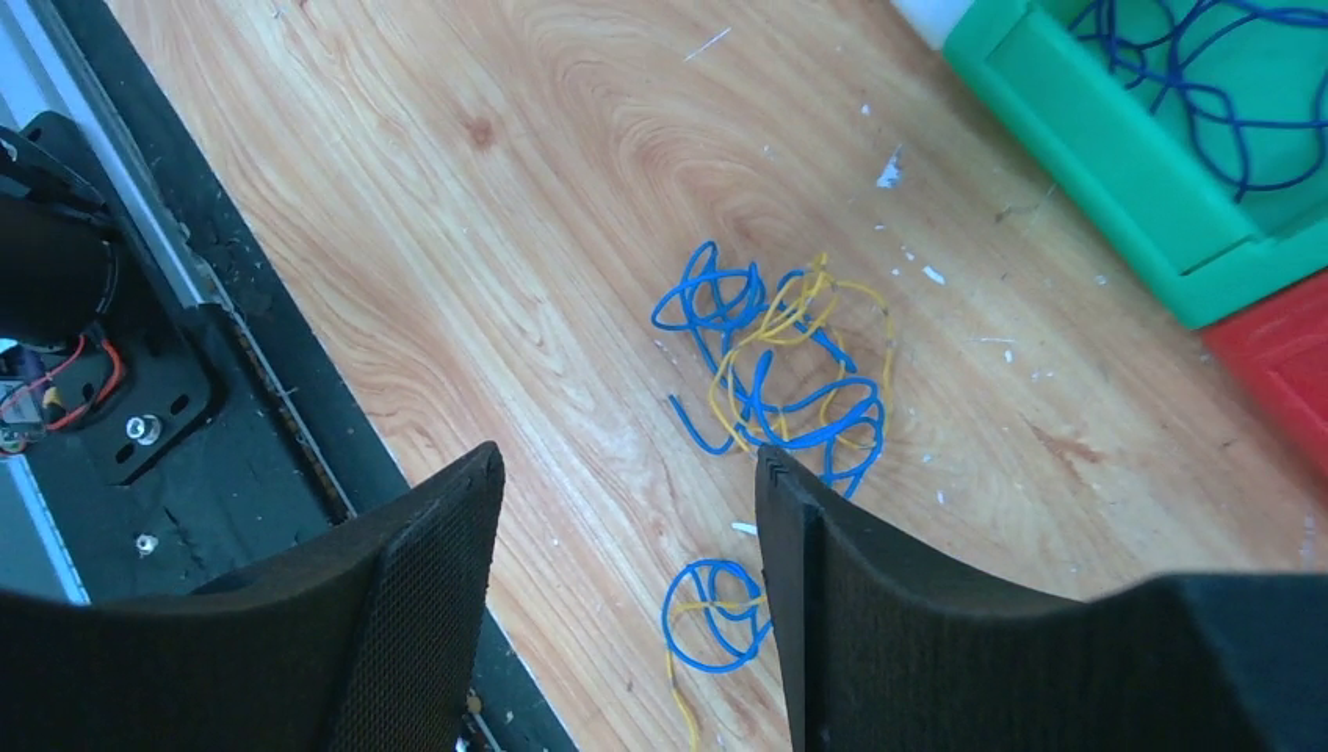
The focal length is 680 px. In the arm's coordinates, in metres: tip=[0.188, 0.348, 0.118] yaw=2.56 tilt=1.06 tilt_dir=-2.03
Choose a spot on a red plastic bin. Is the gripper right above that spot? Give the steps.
Red plastic bin: pixel (1270, 340)
Spot straight below the gripper: (704, 474)
Error right in the picture ≈ 0.163 m
Error up in the picture ≈ 0.034 m
Picture right, in the arm's axes = (cos(yaw), sin(yaw)) = (cos(2.56), sin(2.56)) = (-0.836, 0.549)
Picture up, in the arm's axes = (-sin(yaw), cos(yaw)) = (-0.549, -0.836)
Move = error right * picture right + error up * picture up = 0.163 * (-0.836, 0.549) + 0.034 * (-0.549, -0.836) = (-0.155, 0.061) m
Goal = tip + move = (0.188, 0.348) + (-0.155, 0.061) = (0.033, 0.409) m
Distance to move = sqrt((-0.155)^2 + 0.061^2) = 0.167 m
Lined up (within 0.02 m)? 0.167 >= 0.02, so no
